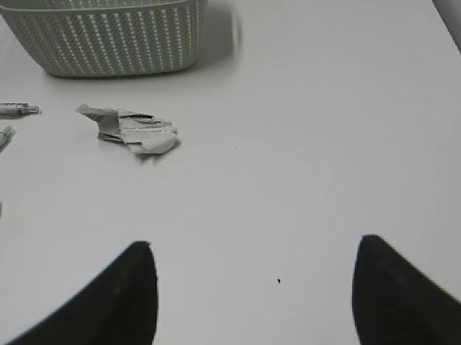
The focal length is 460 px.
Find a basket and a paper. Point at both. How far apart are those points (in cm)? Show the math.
Basket: pixel (85, 21), depth ≈ 43.9 cm
Paper: pixel (147, 135), depth ≈ 44.5 cm
Offset in the image plane ≈ 11.9 cm
Depth offset = 44.5 - 43.9 = 0.6 cm
Straight-line distance = √(offset in the image plane² + depth offset²) = √(11.9² + 0.6²) = 11.9 cm
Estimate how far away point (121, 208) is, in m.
0.402
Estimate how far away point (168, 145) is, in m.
0.440
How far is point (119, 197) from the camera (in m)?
0.408
